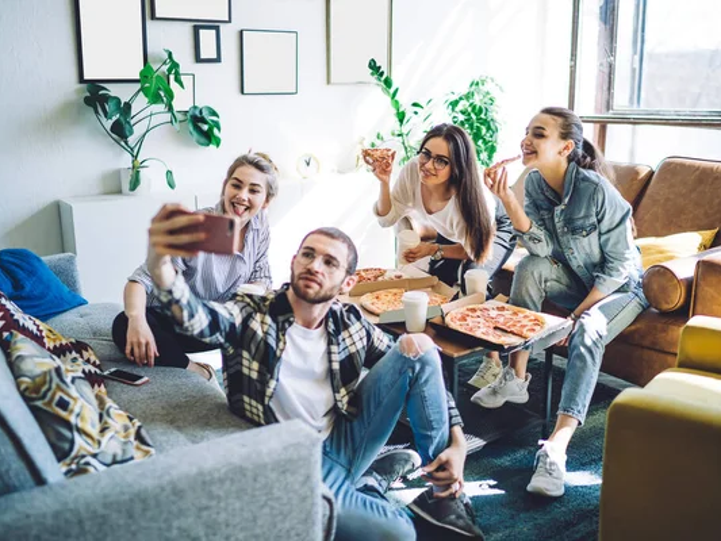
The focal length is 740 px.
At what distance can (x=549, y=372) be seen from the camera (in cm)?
260

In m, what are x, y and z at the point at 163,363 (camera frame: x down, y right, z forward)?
(0.29, -0.63, 2.35)

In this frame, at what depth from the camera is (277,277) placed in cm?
424

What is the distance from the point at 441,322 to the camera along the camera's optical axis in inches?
94.4

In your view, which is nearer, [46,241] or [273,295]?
[273,295]

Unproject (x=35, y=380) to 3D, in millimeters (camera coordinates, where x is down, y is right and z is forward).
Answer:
(215, -633, 1441)

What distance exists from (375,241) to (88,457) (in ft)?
11.0

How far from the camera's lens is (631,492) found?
5.66 feet

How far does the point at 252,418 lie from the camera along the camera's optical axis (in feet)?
5.96

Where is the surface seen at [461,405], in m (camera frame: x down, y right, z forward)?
(0.52, 0.39, 2.86)

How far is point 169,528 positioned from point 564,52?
4.41 meters

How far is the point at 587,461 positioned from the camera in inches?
98.0

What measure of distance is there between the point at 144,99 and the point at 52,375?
8.34ft

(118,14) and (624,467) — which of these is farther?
(118,14)

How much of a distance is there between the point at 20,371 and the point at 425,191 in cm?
197

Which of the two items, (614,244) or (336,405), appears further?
(614,244)

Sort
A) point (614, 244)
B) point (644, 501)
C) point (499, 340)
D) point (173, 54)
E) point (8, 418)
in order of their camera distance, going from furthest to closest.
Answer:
1. point (173, 54)
2. point (614, 244)
3. point (499, 340)
4. point (644, 501)
5. point (8, 418)

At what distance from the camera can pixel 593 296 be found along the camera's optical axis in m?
2.68

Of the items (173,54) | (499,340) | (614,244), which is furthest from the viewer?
(173,54)

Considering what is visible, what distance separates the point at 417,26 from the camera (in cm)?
468

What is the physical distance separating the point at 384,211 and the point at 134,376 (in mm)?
1443

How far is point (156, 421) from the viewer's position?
185 centimetres

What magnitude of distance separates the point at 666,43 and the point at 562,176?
6.89 feet
